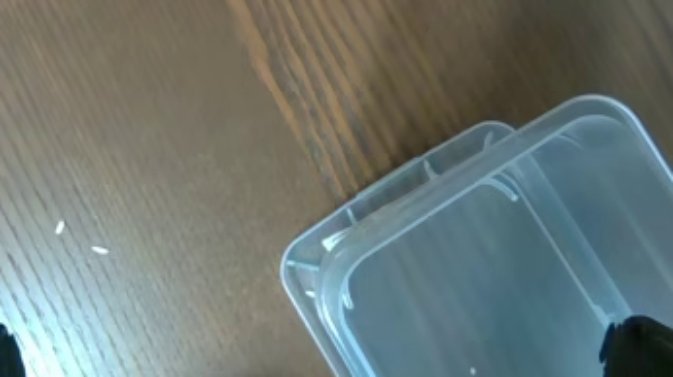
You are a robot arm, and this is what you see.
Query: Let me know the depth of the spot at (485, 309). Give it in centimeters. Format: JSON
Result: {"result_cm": 32.5}
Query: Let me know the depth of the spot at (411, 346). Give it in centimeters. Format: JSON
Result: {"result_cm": 31.7}
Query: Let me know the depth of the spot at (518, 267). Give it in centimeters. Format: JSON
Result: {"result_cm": 32.9}
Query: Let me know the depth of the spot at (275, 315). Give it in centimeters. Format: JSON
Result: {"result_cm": 30.8}
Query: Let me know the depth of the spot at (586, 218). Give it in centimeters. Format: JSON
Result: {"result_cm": 33.0}
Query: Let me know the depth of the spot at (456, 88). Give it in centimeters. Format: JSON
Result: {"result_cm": 33.2}
